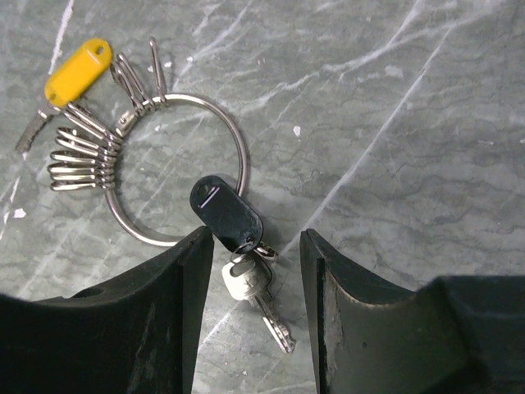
Question: Suppose the camera faces due south. Is the small silvery key at (247, 275) on the west or east side of the yellow-headed key at (80, 70)?
Answer: west

Question: If I poke the yellow-headed key at (80, 70) on its left side, will it slide toward the centre of the photo?
Answer: yes

Question: If you rotated this photo by 180 degrees, would the small black-headed key at (216, 203) be the lower of the two, compared with the yellow-headed key at (80, 70)?
Answer: no

